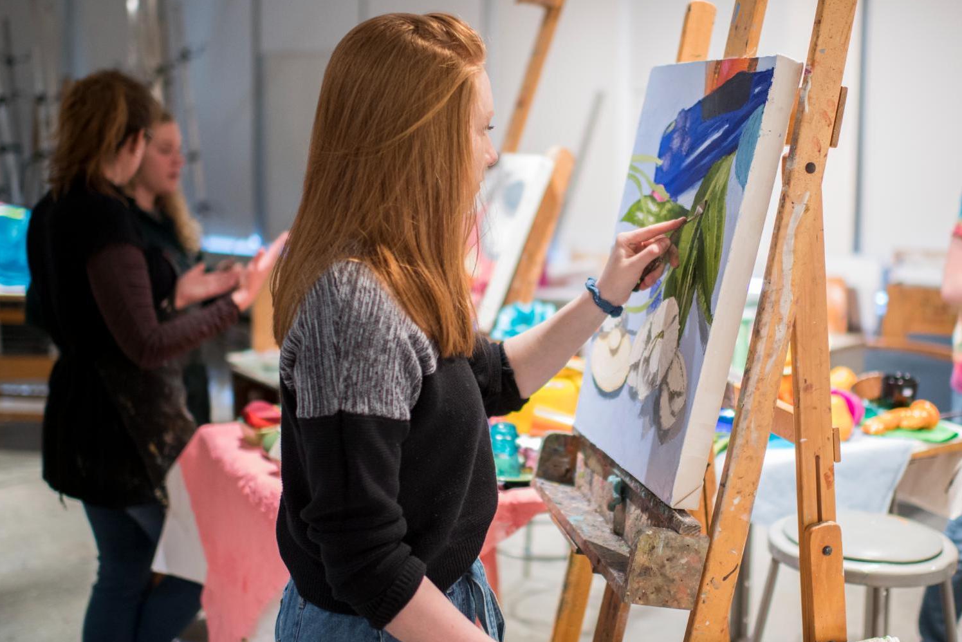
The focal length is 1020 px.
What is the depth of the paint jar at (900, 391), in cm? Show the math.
Endpoints: (880, 390), (917, 390)
Actual span ≈ 9.0 cm
Apparent span = 917 - 880 = 37 px
Depth = focal length × actual span / apparent span = 1020 × 9.0 / 37 = 248.1 cm
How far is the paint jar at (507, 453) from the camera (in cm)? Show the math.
Endpoints: (502, 421), (509, 479)
Actual span ≈ 11.7 cm
Apparent span = √((509 - 502)² + (479 - 421)²) = 58 px
Depth = focal length × actual span / apparent span = 1020 × 11.7 / 58 = 205.8 cm
